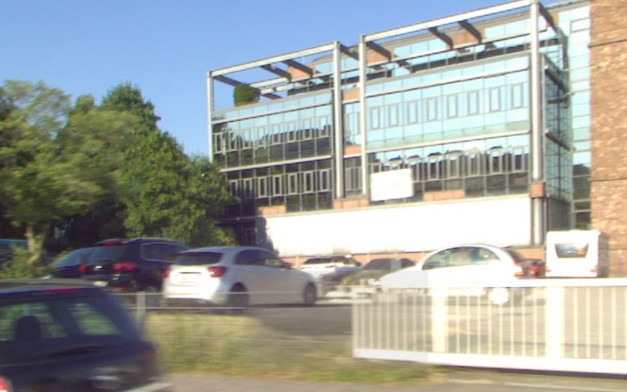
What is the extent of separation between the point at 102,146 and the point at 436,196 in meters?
36.0

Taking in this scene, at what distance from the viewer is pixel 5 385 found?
3448mm

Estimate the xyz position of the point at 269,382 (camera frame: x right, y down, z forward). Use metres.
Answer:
(-0.56, 2.25, 8.50)

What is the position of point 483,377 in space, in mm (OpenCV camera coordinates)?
(2028, 2086, 8151)

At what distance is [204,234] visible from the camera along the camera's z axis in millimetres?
48277

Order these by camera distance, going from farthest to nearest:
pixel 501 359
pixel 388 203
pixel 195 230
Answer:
1. pixel 195 230
2. pixel 388 203
3. pixel 501 359

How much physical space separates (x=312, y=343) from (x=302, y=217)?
4165 centimetres

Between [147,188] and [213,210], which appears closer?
[147,188]

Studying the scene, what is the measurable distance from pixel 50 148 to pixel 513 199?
3622cm

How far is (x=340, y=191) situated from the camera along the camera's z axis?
5111 cm

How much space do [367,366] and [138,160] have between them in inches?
1711

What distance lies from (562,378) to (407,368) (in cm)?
180

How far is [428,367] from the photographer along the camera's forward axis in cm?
833

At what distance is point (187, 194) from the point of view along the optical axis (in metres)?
46.7

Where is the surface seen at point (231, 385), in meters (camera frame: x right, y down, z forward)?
(-1.05, 2.30, 8.51)

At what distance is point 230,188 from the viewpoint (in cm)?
5591

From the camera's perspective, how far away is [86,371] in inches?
152

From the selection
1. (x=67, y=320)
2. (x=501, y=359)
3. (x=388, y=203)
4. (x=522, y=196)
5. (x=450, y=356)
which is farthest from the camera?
(x=522, y=196)

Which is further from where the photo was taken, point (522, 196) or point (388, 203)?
point (522, 196)

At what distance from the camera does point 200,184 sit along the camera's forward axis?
163 ft

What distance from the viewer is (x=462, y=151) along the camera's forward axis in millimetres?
46051

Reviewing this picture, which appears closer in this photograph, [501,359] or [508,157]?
[501,359]

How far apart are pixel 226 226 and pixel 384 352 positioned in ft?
172
